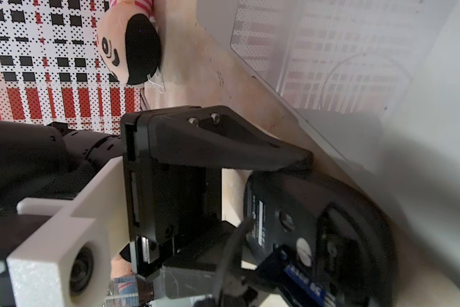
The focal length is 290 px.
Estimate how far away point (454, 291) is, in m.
0.091
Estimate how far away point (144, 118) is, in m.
0.158
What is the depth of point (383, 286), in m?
0.096
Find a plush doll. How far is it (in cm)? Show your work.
Pixel: (128, 42)
Opposite edges: (97, 27), (149, 19)
Span in pixels = sqrt((149 - 97)^2 + (27 - 19)^2) = 53 px
Real span: about 7.9 cm
Depth = focal length * real span / span in pixels = 290 * 7.9 / 53 = 43.2 cm
